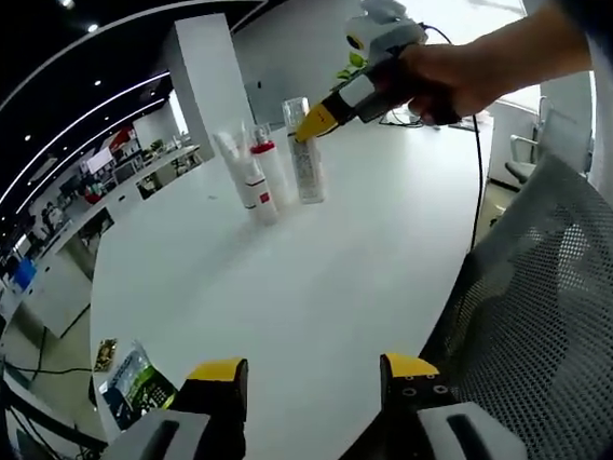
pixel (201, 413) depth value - 54 millimetres
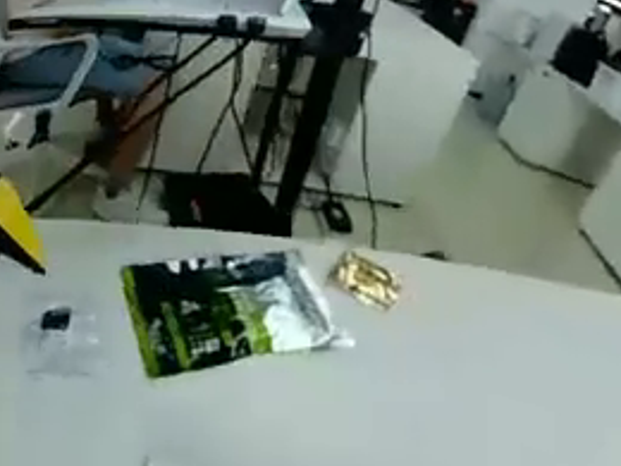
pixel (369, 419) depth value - 327 millimetres
